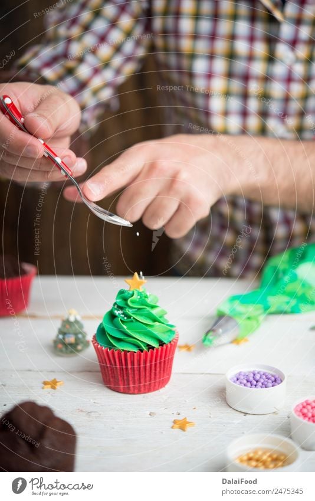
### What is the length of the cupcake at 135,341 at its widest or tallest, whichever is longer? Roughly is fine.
Measured along its longest side, the cupcake at 135,341 is about 10 cm.

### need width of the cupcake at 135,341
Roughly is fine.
Measured across, the cupcake at 135,341 comes to 7 cm.

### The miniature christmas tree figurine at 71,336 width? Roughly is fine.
The miniature christmas tree figurine at 71,336 has a width of 3 cm.

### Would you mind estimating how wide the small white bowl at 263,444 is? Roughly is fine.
The breadth of the small white bowl at 263,444 is about 5 cm.

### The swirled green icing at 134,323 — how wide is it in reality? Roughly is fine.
The true width of the swirled green icing at 134,323 is 7 cm.

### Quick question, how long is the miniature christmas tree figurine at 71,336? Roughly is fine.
The object referred to as the miniature christmas tree figurine at 71,336 is roughly 4 cm long.

